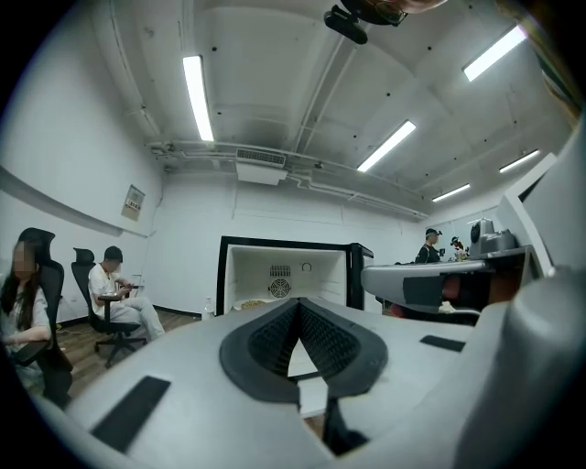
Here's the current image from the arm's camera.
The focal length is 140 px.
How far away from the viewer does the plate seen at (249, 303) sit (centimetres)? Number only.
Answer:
42.8
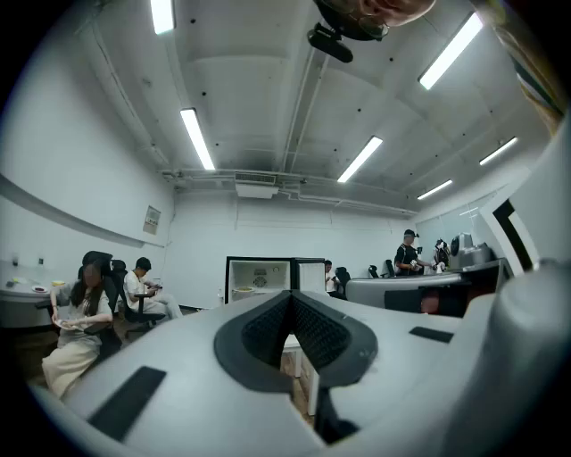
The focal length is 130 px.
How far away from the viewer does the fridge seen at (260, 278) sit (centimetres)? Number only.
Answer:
93.0
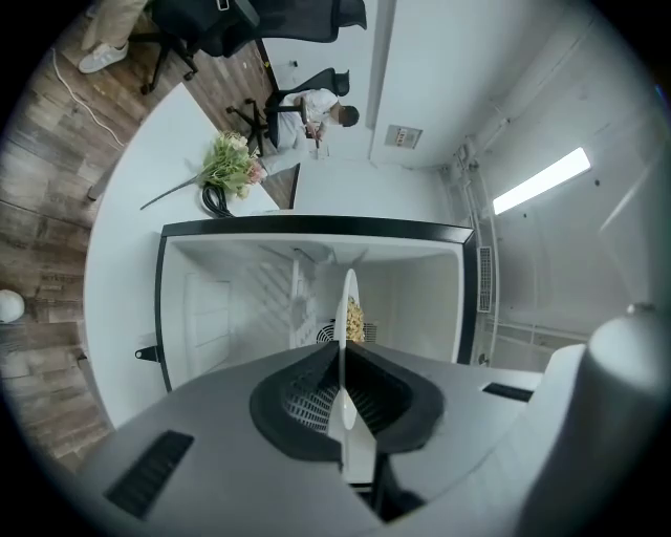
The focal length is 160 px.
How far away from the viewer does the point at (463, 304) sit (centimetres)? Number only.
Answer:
14.5
